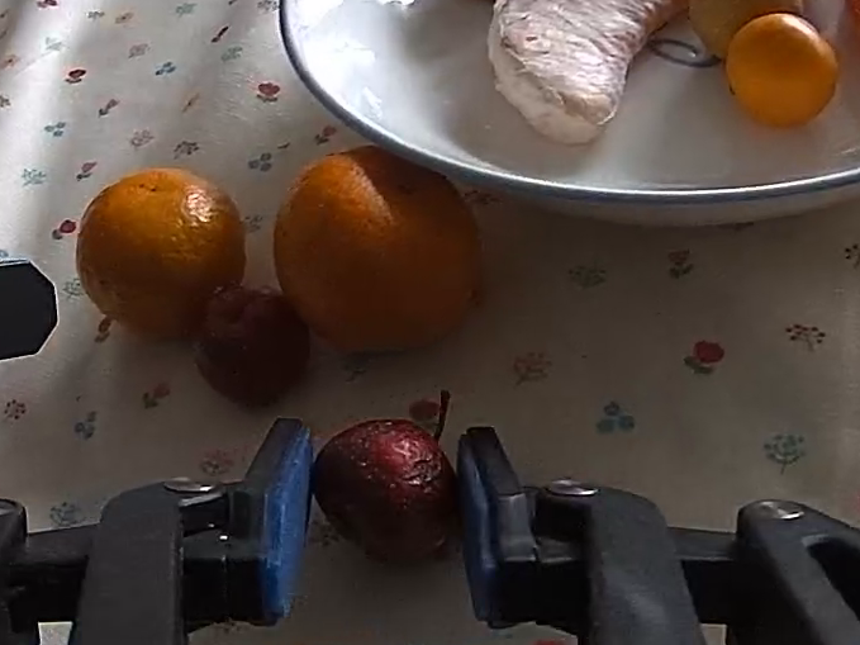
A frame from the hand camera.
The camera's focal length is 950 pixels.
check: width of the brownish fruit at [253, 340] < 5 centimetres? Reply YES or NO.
YES.

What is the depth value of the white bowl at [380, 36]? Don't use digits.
Twenty-five centimetres.

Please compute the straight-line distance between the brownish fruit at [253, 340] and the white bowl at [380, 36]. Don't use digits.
Ten centimetres.

